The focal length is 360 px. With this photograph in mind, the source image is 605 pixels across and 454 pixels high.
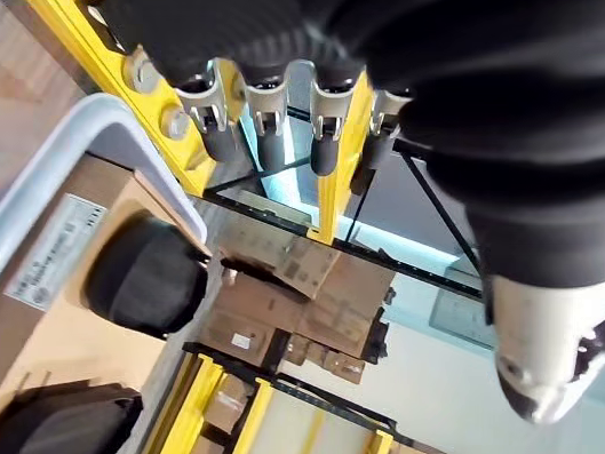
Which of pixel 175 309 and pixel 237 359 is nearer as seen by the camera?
pixel 175 309

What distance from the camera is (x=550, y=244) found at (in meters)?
0.065

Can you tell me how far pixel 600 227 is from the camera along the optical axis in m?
0.061

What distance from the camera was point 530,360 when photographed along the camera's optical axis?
9.2 cm

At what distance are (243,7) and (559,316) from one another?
0.091 m

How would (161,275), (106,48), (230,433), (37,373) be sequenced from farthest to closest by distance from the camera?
1. (230,433)
2. (106,48)
3. (161,275)
4. (37,373)

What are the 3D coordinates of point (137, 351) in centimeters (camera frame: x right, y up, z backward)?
(-26.8, -20.5, -56.6)

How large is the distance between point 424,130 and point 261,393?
2119mm

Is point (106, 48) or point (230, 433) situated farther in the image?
point (230, 433)

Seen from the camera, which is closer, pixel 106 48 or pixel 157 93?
pixel 106 48

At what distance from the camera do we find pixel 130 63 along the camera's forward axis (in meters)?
0.763

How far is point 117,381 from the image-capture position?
53.7 cm

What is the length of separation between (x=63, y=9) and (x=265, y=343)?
181.3 centimetres

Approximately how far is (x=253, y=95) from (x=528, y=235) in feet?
0.395

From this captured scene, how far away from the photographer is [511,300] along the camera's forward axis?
0.082 m

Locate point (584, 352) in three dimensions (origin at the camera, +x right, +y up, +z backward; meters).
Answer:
(0.075, -0.033, -0.093)

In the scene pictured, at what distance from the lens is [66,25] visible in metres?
0.638

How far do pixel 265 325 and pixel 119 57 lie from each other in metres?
1.665

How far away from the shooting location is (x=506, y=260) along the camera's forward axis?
7.4 centimetres

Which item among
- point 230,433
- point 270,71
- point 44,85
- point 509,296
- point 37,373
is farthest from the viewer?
point 230,433

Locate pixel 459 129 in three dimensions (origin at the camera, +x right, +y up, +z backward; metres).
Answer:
(0.027, 0.017, -0.065)

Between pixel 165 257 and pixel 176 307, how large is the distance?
12.6 cm

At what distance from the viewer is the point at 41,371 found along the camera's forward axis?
0.374 m
